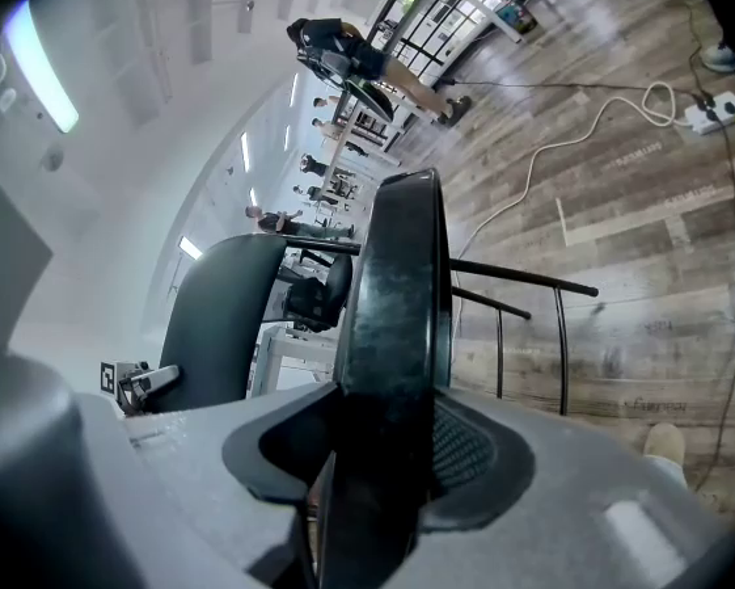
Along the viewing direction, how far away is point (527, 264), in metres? 0.584
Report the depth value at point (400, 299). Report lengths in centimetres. 10.2
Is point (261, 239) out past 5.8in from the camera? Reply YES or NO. YES.
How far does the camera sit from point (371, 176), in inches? 133.0
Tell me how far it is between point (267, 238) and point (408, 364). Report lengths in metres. 0.337
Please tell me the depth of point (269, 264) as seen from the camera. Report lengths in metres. 0.319
